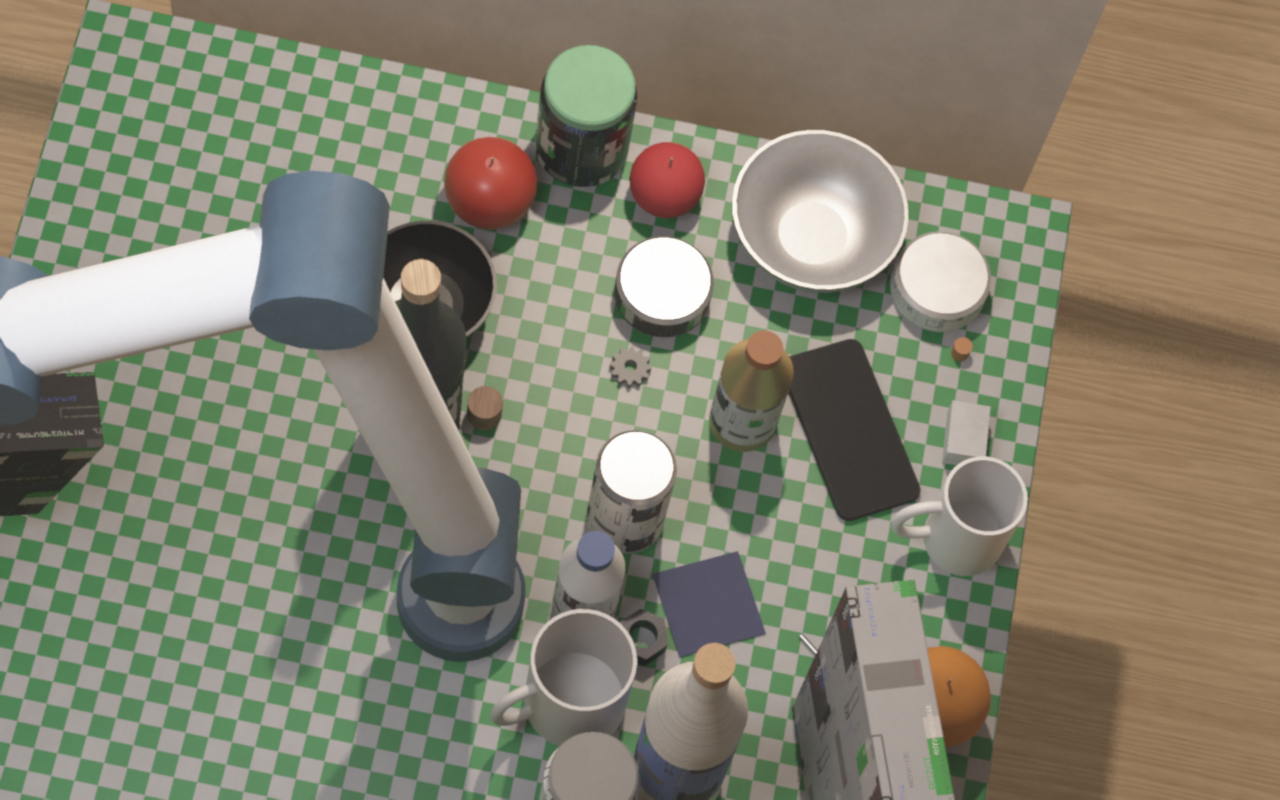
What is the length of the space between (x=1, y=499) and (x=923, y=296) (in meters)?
0.808

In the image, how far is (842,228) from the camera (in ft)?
8.689

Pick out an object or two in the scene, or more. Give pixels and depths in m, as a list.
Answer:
- gear [627,374]: 2.571 m
- nut [652,625]: 2.477 m

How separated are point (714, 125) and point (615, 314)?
0.619 metres

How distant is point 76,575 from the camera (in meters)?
2.467

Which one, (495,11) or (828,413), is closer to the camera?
(828,413)

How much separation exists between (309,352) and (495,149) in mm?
237

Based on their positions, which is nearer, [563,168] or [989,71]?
[563,168]

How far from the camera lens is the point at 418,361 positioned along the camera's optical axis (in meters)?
2.034

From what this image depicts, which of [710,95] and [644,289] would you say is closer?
[644,289]

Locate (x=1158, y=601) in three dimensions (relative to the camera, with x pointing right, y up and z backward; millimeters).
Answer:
(571, -222, -3277)

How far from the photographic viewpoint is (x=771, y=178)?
8.678 ft

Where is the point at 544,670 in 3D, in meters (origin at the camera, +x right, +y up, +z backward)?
(-0.079, -0.224, -2.465)

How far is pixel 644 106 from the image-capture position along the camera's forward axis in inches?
124.52

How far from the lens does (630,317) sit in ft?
8.466

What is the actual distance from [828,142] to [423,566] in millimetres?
593

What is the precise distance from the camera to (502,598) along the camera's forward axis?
233.8 cm

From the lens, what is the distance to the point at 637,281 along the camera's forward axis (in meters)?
2.577
